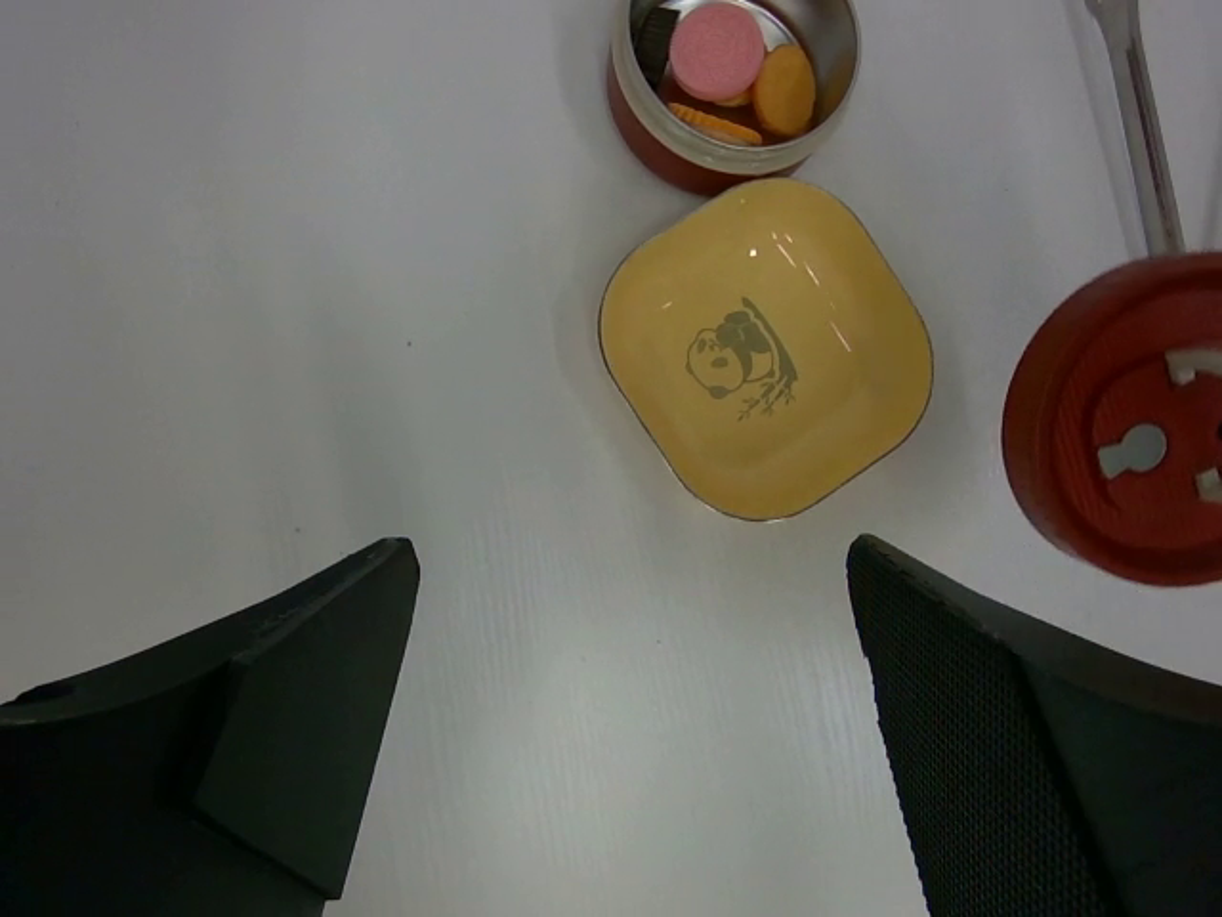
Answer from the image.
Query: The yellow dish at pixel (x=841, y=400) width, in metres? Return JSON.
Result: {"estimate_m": 0.139}
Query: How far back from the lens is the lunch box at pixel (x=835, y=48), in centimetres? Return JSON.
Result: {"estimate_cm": 35.6}
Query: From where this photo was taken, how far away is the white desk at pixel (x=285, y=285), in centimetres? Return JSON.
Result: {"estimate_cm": 35.4}
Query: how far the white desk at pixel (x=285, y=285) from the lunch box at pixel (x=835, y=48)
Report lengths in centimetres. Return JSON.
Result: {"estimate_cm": 28.7}
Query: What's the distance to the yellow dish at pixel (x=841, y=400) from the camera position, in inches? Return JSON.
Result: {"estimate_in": 14.8}
